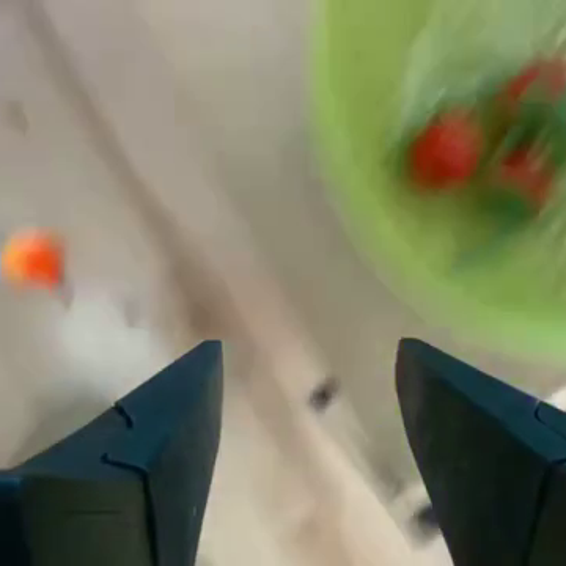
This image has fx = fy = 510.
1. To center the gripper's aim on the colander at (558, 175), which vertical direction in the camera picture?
up
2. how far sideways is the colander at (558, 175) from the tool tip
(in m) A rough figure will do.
right: 0.10 m
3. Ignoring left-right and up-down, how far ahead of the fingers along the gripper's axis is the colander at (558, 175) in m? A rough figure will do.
0.10 m
